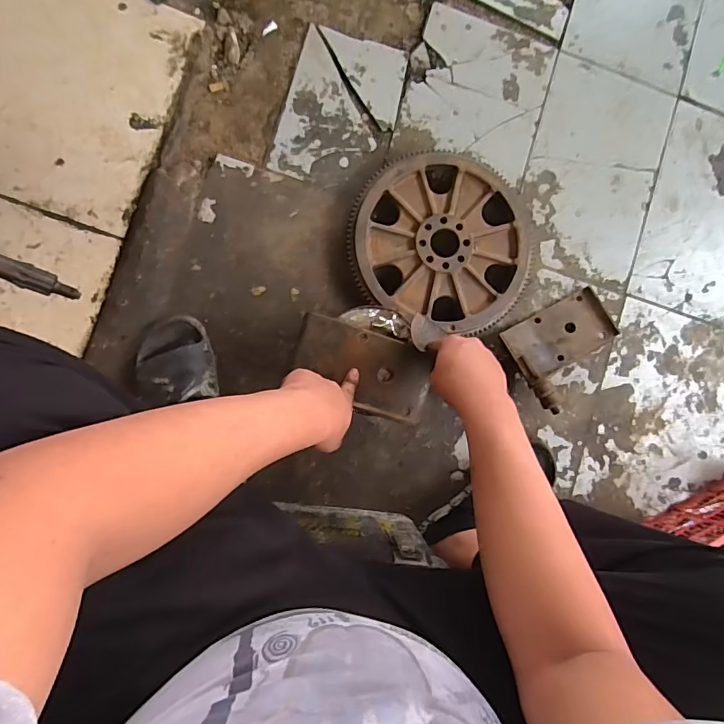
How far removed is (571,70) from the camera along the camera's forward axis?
0.824m

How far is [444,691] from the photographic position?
0.343 metres

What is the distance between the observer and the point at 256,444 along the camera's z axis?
0.366 meters

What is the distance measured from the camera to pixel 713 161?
0.849 m

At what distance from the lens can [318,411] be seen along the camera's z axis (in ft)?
1.501

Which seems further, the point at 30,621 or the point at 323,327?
the point at 323,327

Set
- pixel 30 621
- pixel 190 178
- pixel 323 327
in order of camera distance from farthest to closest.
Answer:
1. pixel 190 178
2. pixel 323 327
3. pixel 30 621

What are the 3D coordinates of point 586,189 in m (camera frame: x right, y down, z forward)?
(0.403, -0.310, 0.835)

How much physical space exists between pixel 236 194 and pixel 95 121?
0.244 m

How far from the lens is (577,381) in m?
0.839

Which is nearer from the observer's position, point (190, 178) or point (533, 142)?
point (190, 178)

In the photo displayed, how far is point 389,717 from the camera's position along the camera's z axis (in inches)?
10.32

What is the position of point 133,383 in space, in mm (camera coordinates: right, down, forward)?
(-354, 33, 720)

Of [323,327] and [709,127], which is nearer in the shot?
[323,327]

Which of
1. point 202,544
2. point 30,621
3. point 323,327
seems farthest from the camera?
point 323,327

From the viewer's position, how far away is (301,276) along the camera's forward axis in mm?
782

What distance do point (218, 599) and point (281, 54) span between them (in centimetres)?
79.8

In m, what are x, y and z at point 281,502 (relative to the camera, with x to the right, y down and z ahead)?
(-0.131, 0.230, 0.760)

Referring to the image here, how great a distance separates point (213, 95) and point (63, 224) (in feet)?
1.043

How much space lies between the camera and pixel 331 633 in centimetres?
35.7

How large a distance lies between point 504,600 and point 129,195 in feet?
2.532

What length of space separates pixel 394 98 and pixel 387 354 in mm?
465

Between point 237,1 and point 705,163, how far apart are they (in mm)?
862
